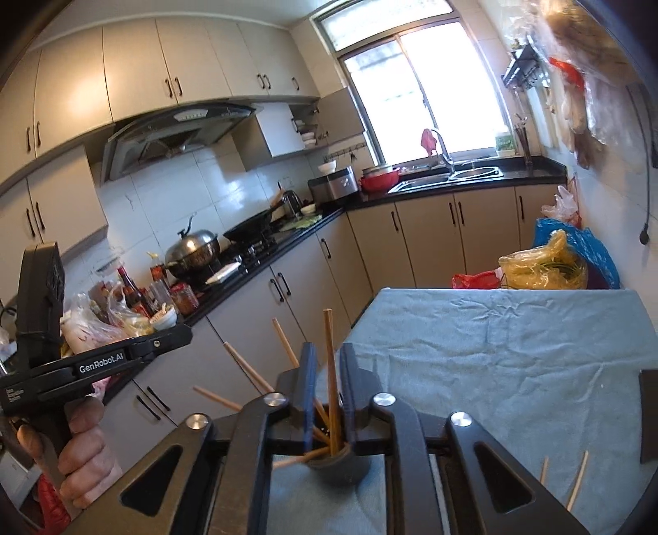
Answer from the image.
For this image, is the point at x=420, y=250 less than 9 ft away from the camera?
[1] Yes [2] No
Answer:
1
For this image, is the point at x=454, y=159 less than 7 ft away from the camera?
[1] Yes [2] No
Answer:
1
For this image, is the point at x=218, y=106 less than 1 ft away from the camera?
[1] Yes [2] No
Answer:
2
